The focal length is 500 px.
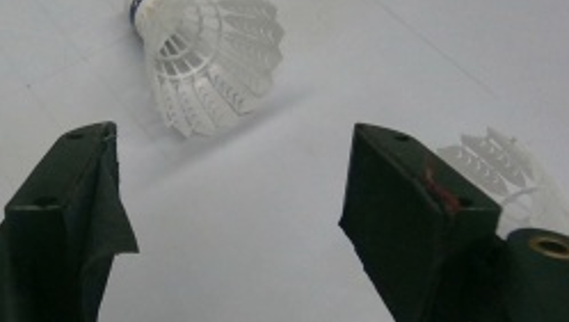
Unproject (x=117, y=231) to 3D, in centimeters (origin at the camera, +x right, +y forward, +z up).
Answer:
(-3.2, 9.0, -1.3)

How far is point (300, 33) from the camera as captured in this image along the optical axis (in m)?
0.263

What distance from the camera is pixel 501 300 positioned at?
78 mm

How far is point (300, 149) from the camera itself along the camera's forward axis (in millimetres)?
223

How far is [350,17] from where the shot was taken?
27.5 cm

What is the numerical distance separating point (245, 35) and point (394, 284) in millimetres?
155

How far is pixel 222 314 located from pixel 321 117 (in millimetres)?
103

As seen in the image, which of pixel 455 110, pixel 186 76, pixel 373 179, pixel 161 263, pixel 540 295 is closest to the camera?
pixel 540 295

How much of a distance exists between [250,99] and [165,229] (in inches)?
2.97

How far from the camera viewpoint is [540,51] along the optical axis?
28.4cm

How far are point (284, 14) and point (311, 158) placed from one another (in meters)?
0.090

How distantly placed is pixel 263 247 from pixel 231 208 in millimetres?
21

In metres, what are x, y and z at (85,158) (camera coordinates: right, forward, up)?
(-0.038, 0.090, 0.001)

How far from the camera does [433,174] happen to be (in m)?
0.093

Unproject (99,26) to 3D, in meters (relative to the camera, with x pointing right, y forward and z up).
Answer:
(-0.093, 0.242, 0.068)

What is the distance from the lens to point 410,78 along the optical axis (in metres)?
0.257

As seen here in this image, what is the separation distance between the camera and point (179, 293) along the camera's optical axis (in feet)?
0.582

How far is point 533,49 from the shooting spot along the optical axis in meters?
0.284

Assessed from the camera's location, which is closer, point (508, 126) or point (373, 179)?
point (373, 179)

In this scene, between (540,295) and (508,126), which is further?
(508,126)

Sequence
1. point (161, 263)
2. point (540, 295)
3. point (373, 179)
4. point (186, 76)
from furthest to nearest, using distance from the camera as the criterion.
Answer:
point (186, 76) → point (161, 263) → point (373, 179) → point (540, 295)

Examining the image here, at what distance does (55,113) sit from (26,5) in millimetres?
73

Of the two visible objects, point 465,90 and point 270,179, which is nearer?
point 270,179
